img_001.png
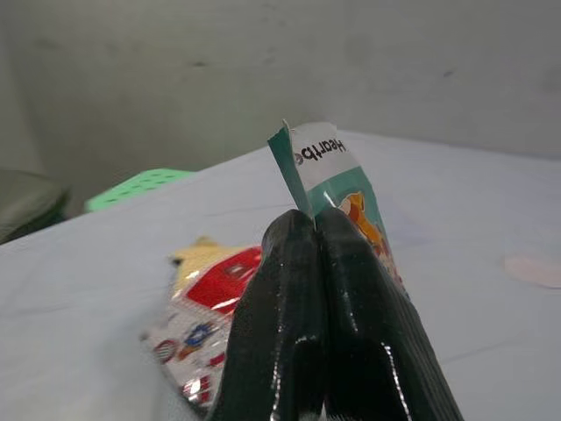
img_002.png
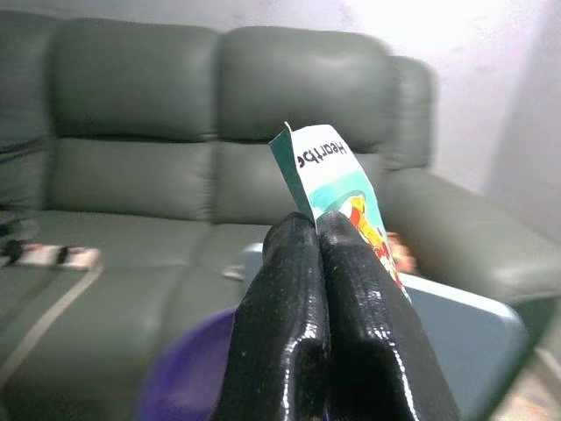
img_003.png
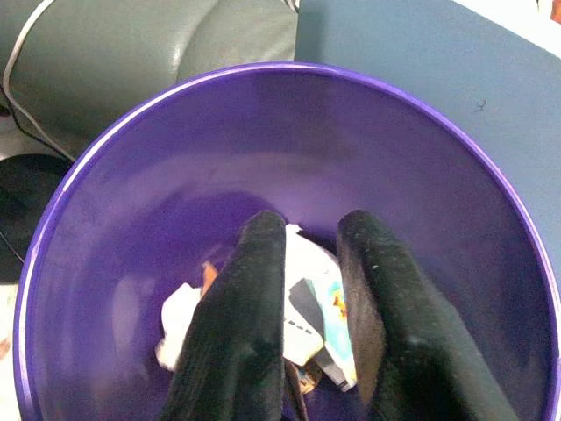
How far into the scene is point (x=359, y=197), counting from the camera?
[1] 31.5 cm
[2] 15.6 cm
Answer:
[1] 31.5 cm
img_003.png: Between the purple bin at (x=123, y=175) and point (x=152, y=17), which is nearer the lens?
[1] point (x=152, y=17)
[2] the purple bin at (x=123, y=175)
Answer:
[2] the purple bin at (x=123, y=175)
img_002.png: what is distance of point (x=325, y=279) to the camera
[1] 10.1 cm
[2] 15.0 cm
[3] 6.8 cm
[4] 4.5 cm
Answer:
[3] 6.8 cm
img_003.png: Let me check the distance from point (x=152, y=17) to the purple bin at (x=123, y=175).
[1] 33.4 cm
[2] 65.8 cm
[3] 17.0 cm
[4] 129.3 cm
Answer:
[1] 33.4 cm
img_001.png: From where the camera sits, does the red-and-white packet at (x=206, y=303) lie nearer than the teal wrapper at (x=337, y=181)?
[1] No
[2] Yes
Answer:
[1] No
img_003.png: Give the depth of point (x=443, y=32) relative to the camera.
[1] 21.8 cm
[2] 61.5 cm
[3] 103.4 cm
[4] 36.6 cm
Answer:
[1] 21.8 cm
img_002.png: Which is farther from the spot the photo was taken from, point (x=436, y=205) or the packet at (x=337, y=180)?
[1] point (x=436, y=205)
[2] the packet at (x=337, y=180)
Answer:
[1] point (x=436, y=205)
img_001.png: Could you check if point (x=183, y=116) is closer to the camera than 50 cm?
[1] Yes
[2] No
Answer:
[2] No
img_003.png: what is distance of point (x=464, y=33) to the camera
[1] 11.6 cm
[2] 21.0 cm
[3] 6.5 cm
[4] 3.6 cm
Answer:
[2] 21.0 cm
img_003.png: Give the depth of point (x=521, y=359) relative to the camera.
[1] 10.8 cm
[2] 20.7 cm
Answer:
[2] 20.7 cm
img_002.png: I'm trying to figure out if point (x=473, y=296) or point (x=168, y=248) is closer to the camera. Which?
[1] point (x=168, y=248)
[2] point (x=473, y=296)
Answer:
[2] point (x=473, y=296)
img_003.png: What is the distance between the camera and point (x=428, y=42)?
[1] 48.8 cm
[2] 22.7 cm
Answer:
[2] 22.7 cm
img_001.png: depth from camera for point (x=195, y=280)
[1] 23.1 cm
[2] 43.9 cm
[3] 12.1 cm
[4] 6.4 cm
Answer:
[1] 23.1 cm
